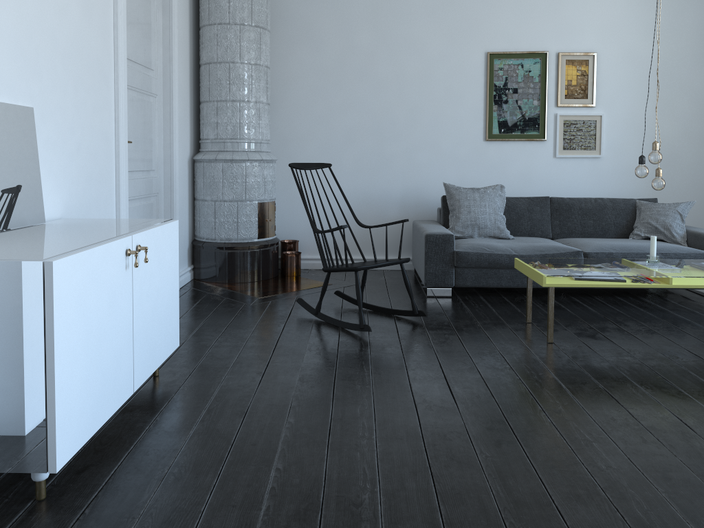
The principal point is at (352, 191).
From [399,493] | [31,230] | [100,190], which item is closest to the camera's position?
[399,493]

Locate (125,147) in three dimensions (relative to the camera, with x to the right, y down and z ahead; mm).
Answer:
(-1353, -265, 3615)

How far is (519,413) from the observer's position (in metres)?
2.46

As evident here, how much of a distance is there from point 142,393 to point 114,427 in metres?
0.33

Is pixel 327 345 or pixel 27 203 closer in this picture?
pixel 27 203

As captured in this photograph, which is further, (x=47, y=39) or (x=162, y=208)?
(x=162, y=208)

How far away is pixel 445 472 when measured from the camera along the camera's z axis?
1.99m

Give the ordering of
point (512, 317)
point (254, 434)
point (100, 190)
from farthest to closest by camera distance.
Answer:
point (512, 317)
point (100, 190)
point (254, 434)

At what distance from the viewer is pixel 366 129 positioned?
18.5ft

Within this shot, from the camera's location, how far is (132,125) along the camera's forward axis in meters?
3.95

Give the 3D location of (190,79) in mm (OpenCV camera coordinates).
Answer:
(-1365, -952, 5128)

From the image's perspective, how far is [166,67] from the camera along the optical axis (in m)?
4.55

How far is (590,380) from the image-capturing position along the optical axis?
283cm

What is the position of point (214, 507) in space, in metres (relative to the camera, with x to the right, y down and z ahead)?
(-0.40, 0.93, 1.78)

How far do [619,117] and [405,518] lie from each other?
189 inches

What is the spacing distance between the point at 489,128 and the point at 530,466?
394cm

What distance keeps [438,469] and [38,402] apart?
4.10 feet

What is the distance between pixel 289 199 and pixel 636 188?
3243mm

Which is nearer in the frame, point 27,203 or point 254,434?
point 254,434

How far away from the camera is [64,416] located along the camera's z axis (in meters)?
1.78

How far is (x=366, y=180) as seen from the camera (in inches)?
222

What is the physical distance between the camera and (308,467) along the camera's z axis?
6.59 feet

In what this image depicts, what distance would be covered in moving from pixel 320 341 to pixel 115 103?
5.95ft
